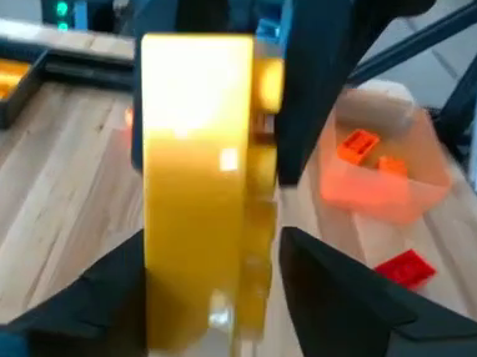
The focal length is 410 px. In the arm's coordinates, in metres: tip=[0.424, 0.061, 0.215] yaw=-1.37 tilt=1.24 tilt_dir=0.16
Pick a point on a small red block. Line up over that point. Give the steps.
Small red block: pixel (407, 268)
Where the gripper would land: (227, 248)
Offset right in the picture ≈ 0.220 m
Offset up in the picture ≈ 0.167 m (as if seen from straight overhead; perspective puts the point's pixel below the landing spot)
Picture right, in the arm's axes = (cos(yaw), sin(yaw)) = (cos(-1.37), sin(-1.37)) = (0.199, -0.980)
Picture up, in the arm's axes = (-sin(yaw), cos(yaw)) = (0.980, 0.199)
Move = offset right × picture right + offset up × picture up = 0.220 × (0.199, -0.980) + 0.167 × (0.980, 0.199) = (0.207, -0.182) m
New position = tip + move = (0.424, 0.061) + (0.207, -0.182) = (0.631, -0.121) m
Distance to move = √(0.207² + (-0.182)²) = 0.276 m
Lined up before moving (within 0.02 m)? 0.276 ≥ 0.02, so no
